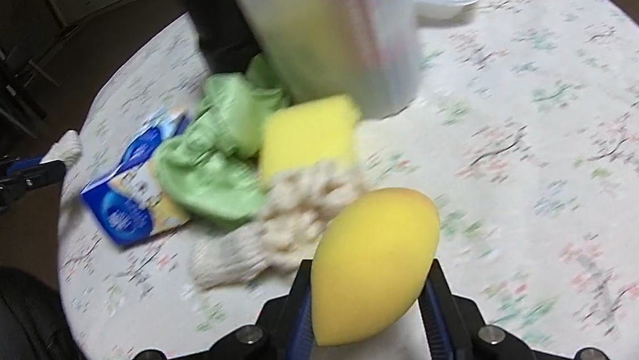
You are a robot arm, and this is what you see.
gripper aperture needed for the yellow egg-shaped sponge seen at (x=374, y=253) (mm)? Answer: The yellow egg-shaped sponge seen at (x=374, y=253): about 36 mm.
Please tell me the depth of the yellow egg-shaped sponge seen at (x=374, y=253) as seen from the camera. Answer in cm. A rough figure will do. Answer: About 10 cm.
